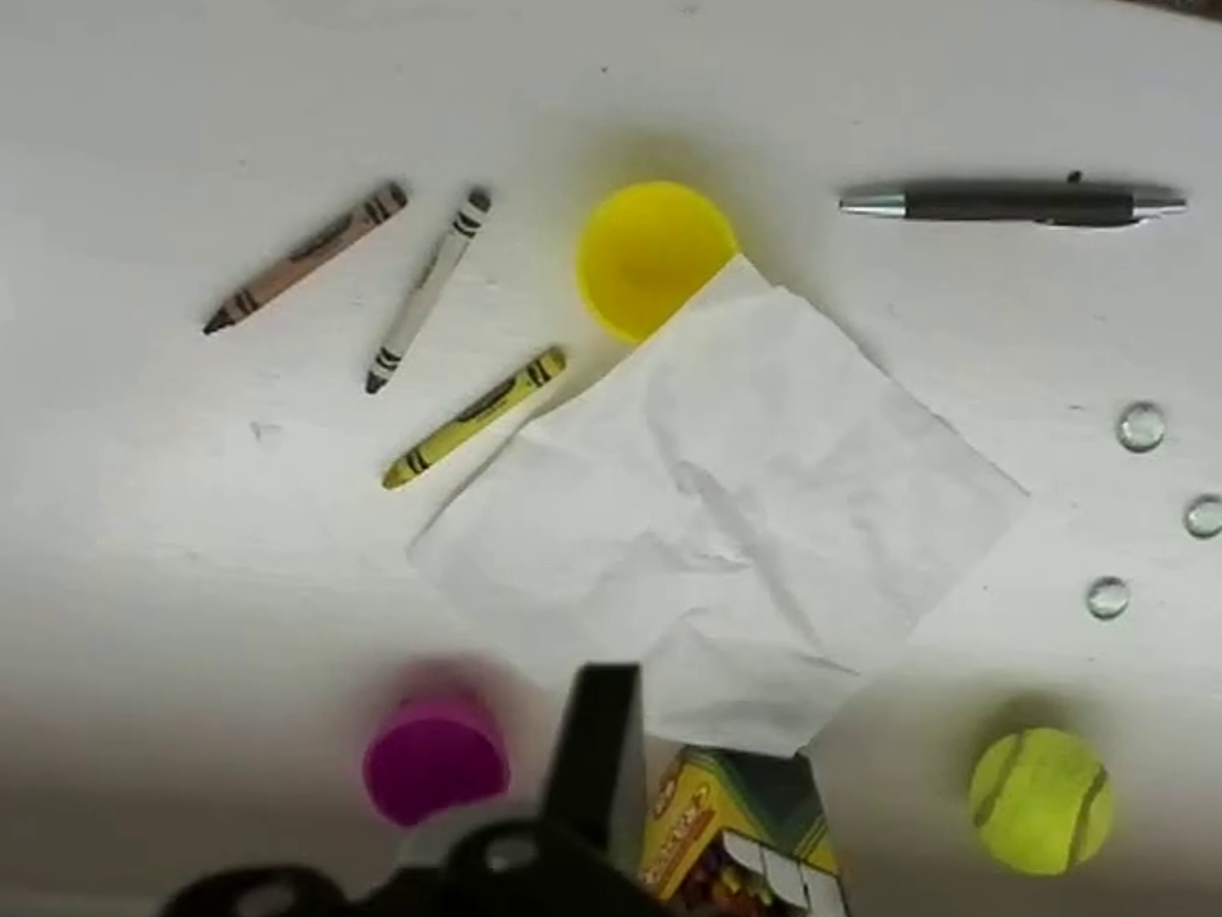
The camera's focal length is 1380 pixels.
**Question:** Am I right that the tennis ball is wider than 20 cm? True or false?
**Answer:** False

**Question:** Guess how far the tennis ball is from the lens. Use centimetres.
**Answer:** About 61.8 cm

